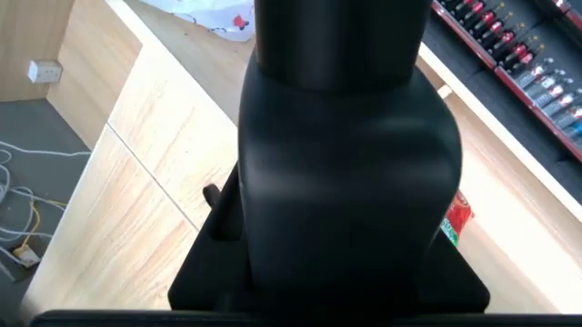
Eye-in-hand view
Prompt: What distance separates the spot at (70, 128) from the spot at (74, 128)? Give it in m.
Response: That's roughly 0.020 m.

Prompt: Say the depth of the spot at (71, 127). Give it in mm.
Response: Estimated at 1135 mm.

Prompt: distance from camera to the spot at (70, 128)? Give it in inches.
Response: 44.9 in, roughly.

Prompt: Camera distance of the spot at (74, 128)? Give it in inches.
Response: It's 44.6 in away.

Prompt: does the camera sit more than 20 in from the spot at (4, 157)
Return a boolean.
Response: true

